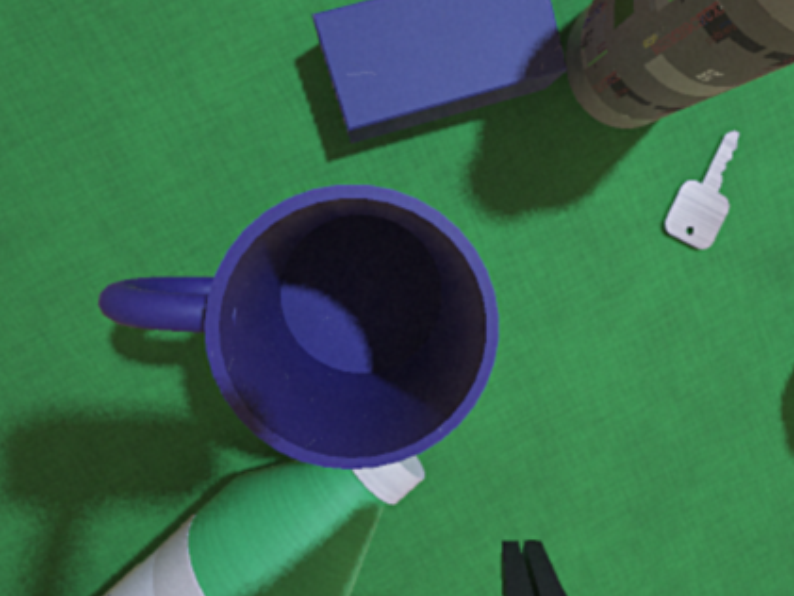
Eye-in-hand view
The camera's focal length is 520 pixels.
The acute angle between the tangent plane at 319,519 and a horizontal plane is 31 degrees.
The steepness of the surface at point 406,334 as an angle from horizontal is 0 degrees.
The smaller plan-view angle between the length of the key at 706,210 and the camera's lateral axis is 66 degrees.
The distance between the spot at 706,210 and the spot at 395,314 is 138 mm.
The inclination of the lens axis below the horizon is 83 degrees.
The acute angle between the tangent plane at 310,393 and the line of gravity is 0 degrees.
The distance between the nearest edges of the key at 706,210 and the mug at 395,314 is 95 mm.
